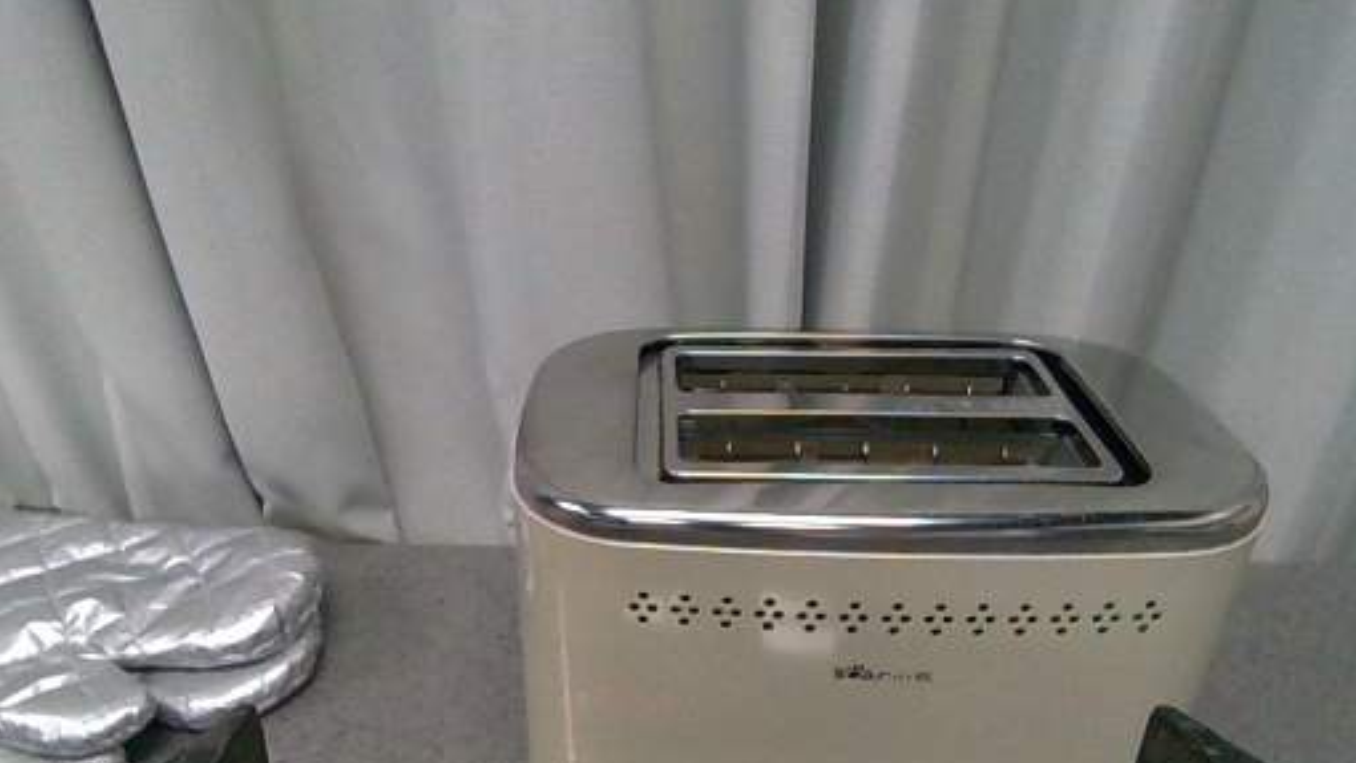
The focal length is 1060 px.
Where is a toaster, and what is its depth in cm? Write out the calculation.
Position in the image: (868, 591)
Endpoints: (523, 605), (1224, 616)
Size in the image = sqrt((1224 - 523)**2 + (616 - 605)**2) = 701 px
True size ~ 22.8 cm
Distance from the camera = focal length * true size / size in the image = 1060 * 22.8 / 701 = 34.5 cm
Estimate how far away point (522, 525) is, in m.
0.347
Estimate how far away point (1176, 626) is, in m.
0.334
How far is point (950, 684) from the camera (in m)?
0.343
